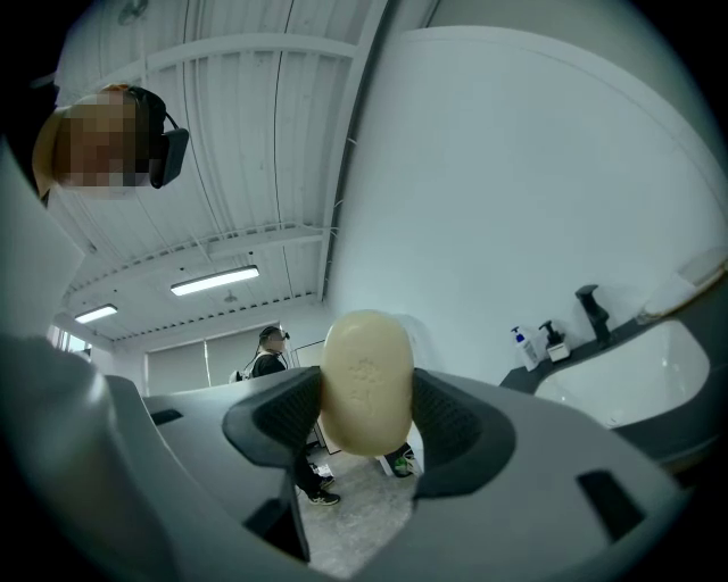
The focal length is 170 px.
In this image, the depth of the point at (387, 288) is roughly 1.39 m.
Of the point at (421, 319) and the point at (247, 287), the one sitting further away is the point at (247, 287).
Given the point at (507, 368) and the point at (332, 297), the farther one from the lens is the point at (332, 297).
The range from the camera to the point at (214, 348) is 2.71 m.
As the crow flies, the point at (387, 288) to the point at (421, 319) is 0.42 m.
